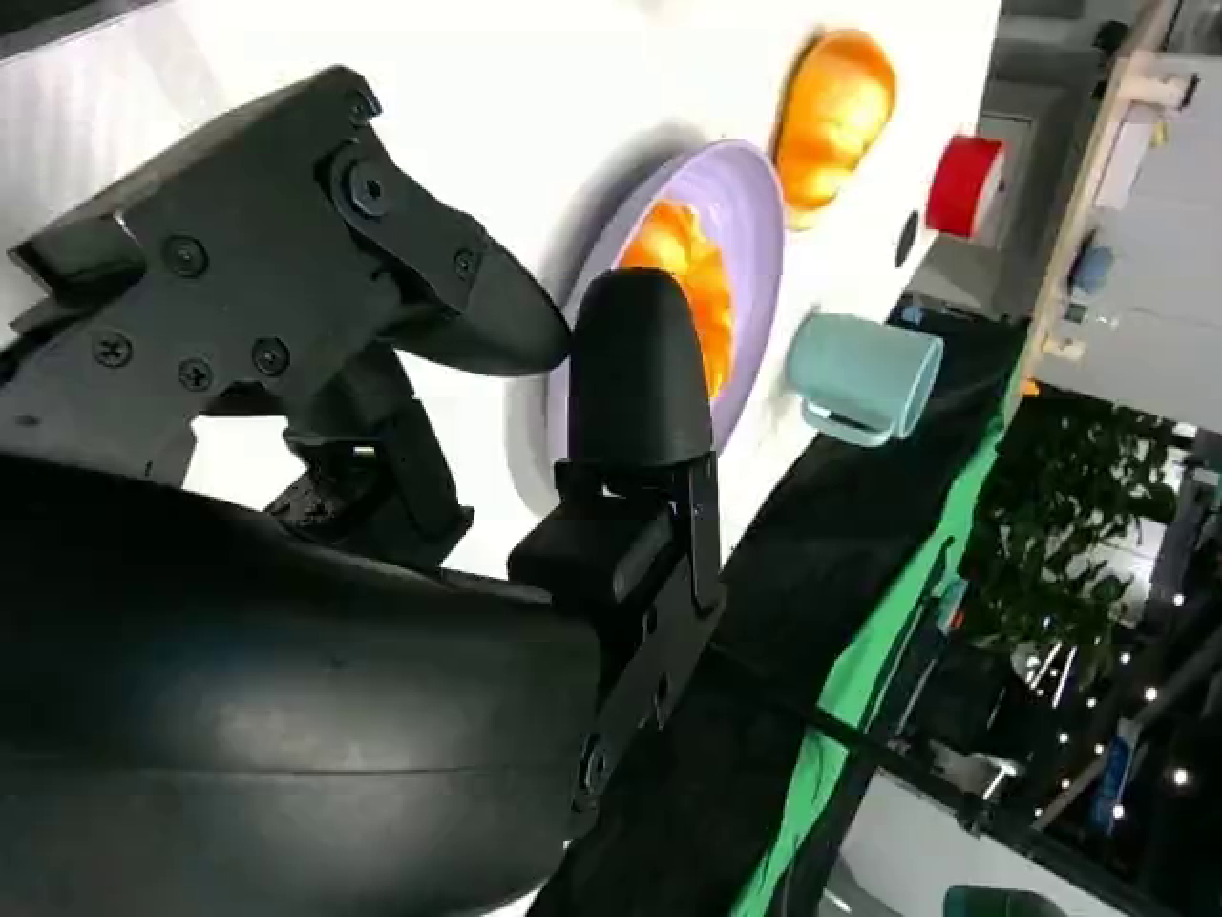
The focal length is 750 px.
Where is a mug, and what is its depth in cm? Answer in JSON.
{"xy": [860, 377], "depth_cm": 53.4}
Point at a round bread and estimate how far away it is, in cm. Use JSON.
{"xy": [835, 109], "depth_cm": 39.2}
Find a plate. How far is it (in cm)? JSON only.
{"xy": [755, 191], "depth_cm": 37.0}
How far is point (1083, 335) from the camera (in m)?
2.397
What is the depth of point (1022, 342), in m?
1.136
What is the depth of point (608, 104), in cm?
27.9
